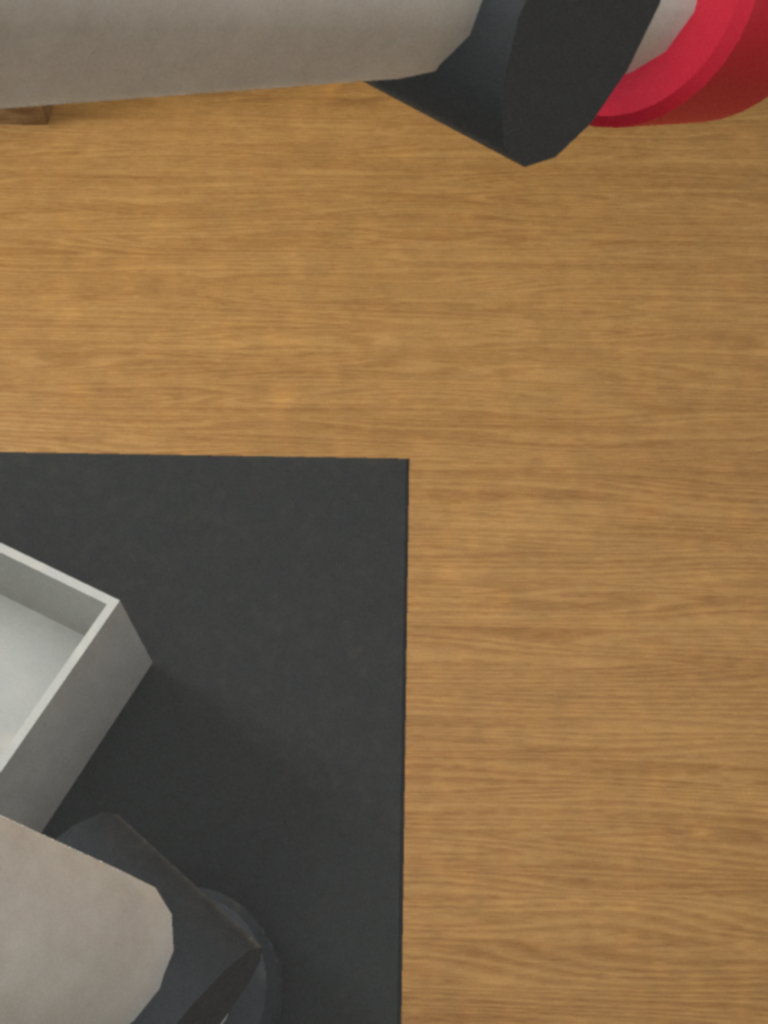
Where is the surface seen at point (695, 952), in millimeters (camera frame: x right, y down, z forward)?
(403, 569, 1334)

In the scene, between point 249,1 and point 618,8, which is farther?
point 618,8

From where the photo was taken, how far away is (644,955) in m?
1.332

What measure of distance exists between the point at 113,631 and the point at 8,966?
0.283 m

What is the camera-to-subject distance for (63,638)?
1.777ft

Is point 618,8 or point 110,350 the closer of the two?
point 618,8

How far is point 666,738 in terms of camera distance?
4.846 ft

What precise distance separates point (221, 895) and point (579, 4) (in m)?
0.381

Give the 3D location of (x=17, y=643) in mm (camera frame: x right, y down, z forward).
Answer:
(-192, 69, 540)

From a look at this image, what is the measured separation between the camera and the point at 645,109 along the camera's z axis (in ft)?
0.881

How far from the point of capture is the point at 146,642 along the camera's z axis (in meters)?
0.543

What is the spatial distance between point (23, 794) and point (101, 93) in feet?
1.314

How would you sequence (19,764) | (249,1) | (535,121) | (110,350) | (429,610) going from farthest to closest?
(110,350), (429,610), (19,764), (535,121), (249,1)

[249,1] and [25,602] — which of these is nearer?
[249,1]

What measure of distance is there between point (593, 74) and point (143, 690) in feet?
1.311

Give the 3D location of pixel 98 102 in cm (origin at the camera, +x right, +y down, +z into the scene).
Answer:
(-60.4, -86.6, 218.3)

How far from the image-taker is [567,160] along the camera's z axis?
6.834 ft

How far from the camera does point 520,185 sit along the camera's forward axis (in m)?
2.048

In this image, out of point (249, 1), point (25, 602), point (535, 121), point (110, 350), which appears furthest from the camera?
point (110, 350)

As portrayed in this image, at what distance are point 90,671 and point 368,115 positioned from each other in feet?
6.271

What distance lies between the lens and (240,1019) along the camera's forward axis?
0.421 meters

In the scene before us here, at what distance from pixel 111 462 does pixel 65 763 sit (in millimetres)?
186

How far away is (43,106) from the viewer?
211.4 cm
